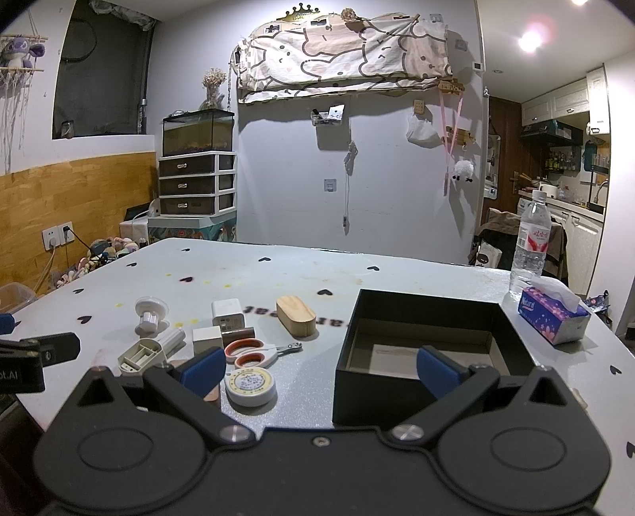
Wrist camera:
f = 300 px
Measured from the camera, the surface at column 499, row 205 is 9.6 feet away.
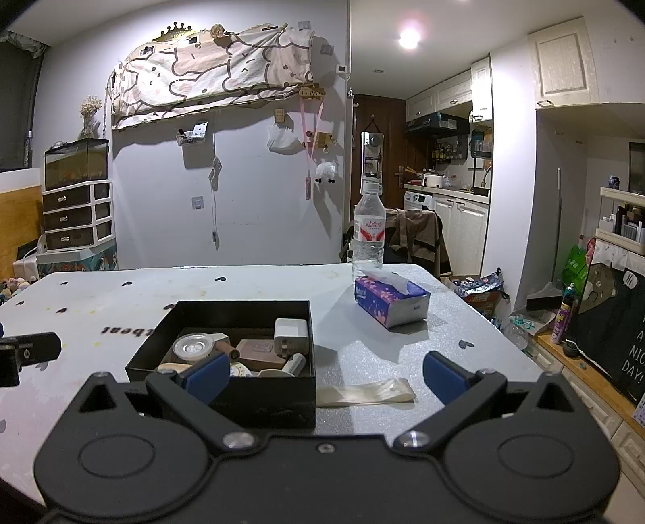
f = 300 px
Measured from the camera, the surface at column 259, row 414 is 0.9 feet away.
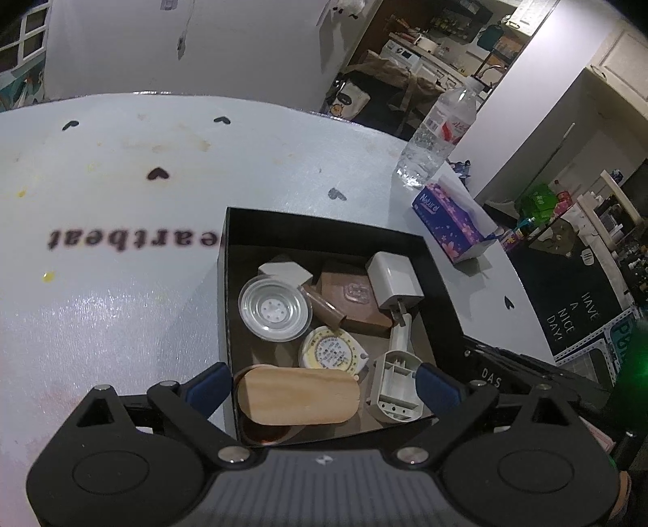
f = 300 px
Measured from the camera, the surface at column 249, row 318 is 0.7 feet away.
